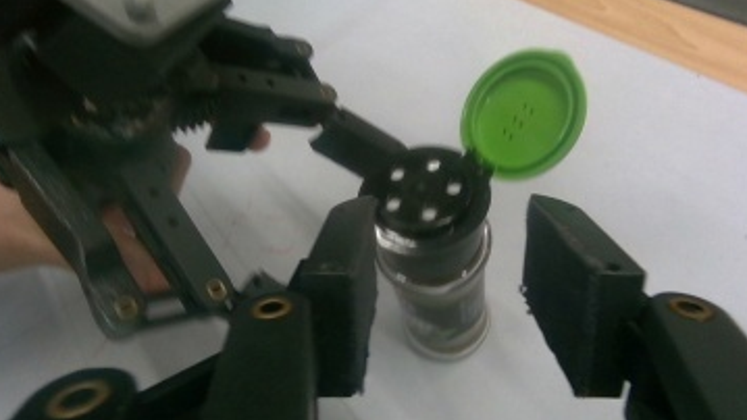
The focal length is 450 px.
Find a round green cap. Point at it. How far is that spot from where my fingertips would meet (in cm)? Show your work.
Where the fingertips would meet: at (446, 242), depth ≈ 11.2 cm
Round green cap: at (523, 115), depth ≈ 13.7 cm
Forward = object depth − fingertip depth = 13.7 − 11.2 = 2.5 cm
Right of the fingertips ≈ 2.5 cm
Down from the fingertips ≈ -3.7 cm
Straight-line distance = √(forward² + right² + down²) = √(2.5² + 2.5² + (-3.7)²) = 5.1 cm
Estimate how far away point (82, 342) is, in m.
0.240
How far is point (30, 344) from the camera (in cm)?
24.3
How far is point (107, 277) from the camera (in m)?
0.106
